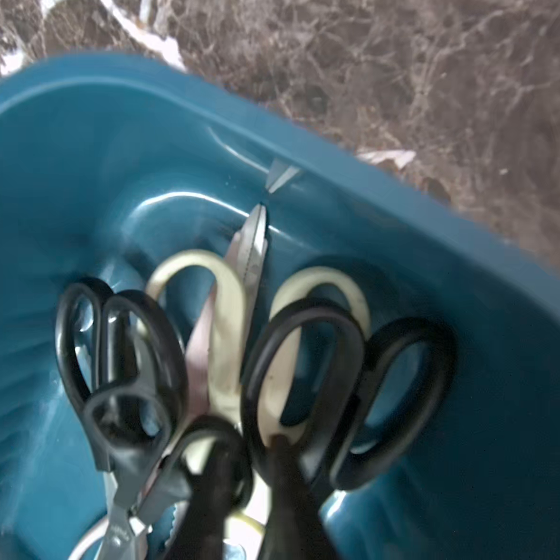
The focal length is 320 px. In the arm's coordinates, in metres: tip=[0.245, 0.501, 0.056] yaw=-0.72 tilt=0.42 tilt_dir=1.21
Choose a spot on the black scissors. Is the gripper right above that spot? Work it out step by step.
Black scissors: pixel (130, 410)
Going straight down, the gripper lands at: (244, 455)
Gap right in the image: about -0.041 m
Gap up in the image: about 0.006 m
Image right, in the arm's axes = (cos(yaw), sin(yaw)) = (cos(-0.72), sin(-0.72)) = (0.752, -0.659)
Image up, in the arm's axes = (-sin(yaw), cos(yaw)) = (0.659, 0.752)
Move = gap right * image right + gap up * image up = -0.041 * (0.752, -0.659) + 0.006 * (0.659, 0.752) = (-0.027, 0.032) m
Goal = tip + move = (0.245, 0.501) + (-0.027, 0.032) = (0.218, 0.533) m
Length of the move = sqrt((-0.027)^2 + 0.032^2) = 0.042 m
Lined up (within 0.02 m)? 0.042 >= 0.02, so no
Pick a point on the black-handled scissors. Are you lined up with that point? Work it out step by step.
Black-handled scissors: pixel (333, 468)
Going straight down, the gripper lands at: (244, 455)
Gap right in the image: about 0.028 m
Gap up in the image: about -0.011 m
Image right, in the arm's axes = (cos(yaw), sin(yaw)) = (cos(-0.72), sin(-0.72)) = (0.752, -0.659)
Image up, in the arm's axes = (-sin(yaw), cos(yaw)) = (0.659, 0.752)
Move = gap right * image right + gap up * image up = 0.028 * (0.752, -0.659) + (-0.011) * (0.659, 0.752) = (0.014, -0.027) m
Goal = tip + move = (0.245, 0.501) + (0.014, -0.027) = (0.259, 0.474) m
Length of the move = sqrt(0.014^2 + (-0.027)^2) = 0.030 m
Lined up (within 0.02 m)? 0.030 >= 0.02, so no
